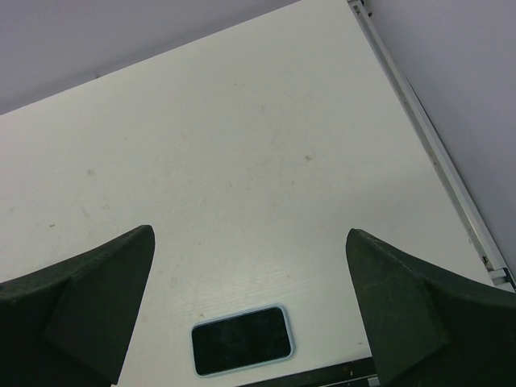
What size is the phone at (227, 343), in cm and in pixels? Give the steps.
Real size ≈ 15.1 cm
Opposite edges: (193, 351), (290, 330)
Apparent size = √((290 − 193)² + (351 − 330)²) = 99 px
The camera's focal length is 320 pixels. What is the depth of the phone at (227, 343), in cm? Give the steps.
Distance from the camera = focal length × real size / apparent size = 320 × 15.1 / 99 = 48.8 cm
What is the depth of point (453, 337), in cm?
7.0
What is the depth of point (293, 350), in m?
0.446
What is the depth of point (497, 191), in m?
0.448
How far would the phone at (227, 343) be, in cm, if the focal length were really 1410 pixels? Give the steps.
Distance from the camera = focal length × real size / apparent size = 1410 × 15.1 / 99 = 215.1 cm
